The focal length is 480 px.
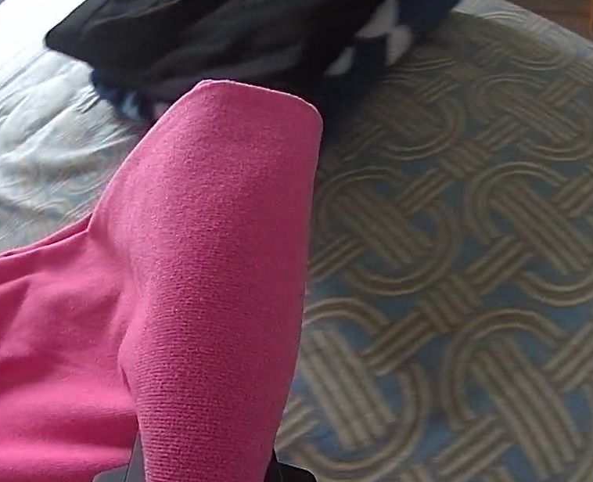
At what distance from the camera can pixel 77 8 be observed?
373 mm

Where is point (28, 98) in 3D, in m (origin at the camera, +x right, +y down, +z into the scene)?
(-0.356, -0.209, 0.574)

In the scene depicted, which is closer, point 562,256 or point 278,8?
point 562,256

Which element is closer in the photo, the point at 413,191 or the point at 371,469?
the point at 371,469

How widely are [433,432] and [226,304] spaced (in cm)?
15.3

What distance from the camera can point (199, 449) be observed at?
0.253ft

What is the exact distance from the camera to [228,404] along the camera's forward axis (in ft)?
0.268

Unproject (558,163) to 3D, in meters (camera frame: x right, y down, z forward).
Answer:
(0.153, -0.049, 0.249)

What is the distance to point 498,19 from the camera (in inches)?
13.63

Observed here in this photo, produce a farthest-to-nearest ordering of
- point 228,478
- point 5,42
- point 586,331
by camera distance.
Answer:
1. point 5,42
2. point 586,331
3. point 228,478

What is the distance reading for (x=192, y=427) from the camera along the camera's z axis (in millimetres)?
78

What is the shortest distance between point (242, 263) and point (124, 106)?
39.2 cm

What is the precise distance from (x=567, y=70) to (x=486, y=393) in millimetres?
236

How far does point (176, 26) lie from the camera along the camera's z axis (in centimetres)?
30.7

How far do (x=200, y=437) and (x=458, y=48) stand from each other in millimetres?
344

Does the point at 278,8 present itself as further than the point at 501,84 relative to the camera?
No

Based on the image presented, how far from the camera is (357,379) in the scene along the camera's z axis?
0.225 meters

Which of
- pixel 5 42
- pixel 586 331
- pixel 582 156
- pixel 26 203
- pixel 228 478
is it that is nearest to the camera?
pixel 228 478

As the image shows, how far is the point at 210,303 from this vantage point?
3.38 inches

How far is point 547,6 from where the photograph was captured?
4.321 ft

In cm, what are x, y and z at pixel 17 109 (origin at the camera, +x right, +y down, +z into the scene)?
(-37.1, -19.5, 57.1)

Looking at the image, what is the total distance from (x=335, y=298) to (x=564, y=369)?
125mm

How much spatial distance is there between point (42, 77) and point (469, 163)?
1.959 ft
